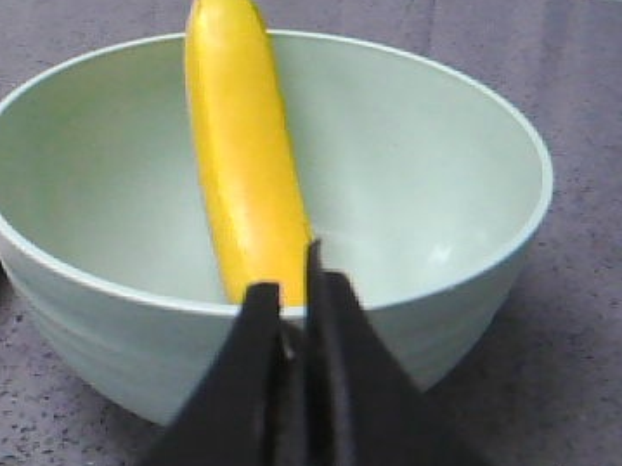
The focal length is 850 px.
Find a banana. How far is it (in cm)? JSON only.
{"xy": [238, 111], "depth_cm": 33.9}
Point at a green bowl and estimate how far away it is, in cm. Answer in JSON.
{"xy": [425, 174], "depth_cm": 36.6}
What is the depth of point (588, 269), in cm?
40.1
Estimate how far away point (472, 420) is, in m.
0.315
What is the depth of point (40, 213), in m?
0.320
